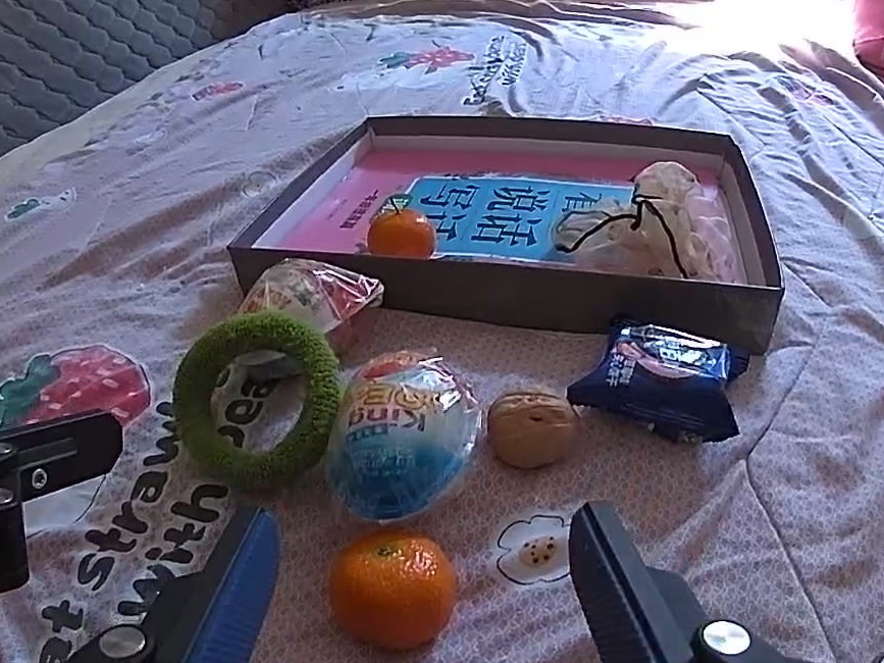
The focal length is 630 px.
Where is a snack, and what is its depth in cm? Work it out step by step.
Pixel: (409, 422)
Edges: (374, 522), (433, 356)
Apparent size = sqrt((433 - 374)^2 + (522 - 356)^2) = 176 px
Real size: about 6.2 cm
Distance from the camera = focal length * real size / apparent size = 630 * 6.2 / 176 = 22.2 cm
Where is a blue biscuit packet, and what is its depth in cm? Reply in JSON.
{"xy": [664, 380], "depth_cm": 23.1}
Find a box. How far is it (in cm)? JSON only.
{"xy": [556, 298], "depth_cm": 30.2}
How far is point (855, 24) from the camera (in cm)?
69.8
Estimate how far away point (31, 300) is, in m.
0.38
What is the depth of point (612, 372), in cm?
23.8
